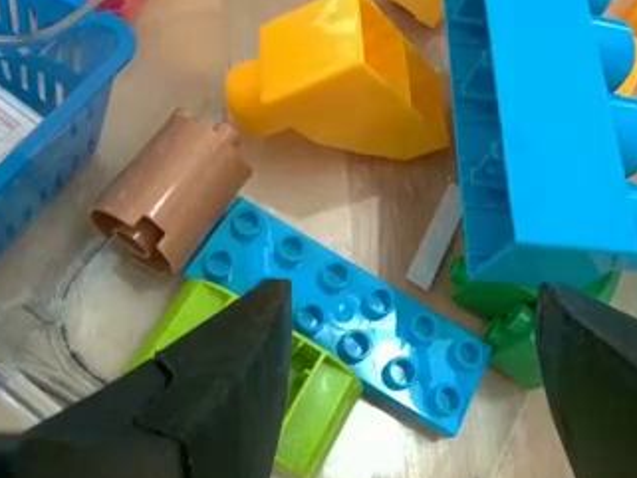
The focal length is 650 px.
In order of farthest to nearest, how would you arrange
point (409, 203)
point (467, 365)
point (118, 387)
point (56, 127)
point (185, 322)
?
point (409, 203), point (467, 365), point (185, 322), point (56, 127), point (118, 387)

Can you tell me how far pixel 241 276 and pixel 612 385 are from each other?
5.36 inches

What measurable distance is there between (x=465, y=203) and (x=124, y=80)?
0.436 ft

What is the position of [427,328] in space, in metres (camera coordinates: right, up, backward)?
(0.035, -0.028, -0.207)

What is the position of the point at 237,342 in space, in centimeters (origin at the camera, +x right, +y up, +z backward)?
(-1.0, -1.3, -8.2)

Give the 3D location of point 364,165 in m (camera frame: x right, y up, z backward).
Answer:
(0.017, 0.028, -0.241)

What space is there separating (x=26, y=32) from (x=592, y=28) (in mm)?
175

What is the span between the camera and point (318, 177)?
0.23 m

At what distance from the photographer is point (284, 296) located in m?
0.10

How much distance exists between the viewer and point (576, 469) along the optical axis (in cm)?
9.1

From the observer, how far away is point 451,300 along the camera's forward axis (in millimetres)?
226

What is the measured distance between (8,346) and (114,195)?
0.179 feet

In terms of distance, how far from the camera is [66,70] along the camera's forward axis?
0.627 feet

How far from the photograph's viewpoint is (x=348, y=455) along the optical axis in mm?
202

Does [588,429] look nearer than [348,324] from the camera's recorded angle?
Yes

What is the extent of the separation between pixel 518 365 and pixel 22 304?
0.15 meters

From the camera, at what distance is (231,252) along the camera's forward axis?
0.20 meters

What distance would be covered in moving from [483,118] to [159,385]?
150 millimetres

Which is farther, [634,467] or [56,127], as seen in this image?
[56,127]

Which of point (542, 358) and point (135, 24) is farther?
point (135, 24)

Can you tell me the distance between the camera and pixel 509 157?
17.4 centimetres

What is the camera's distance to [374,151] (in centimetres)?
23.2

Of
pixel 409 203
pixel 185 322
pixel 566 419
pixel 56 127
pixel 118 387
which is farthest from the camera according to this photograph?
pixel 409 203
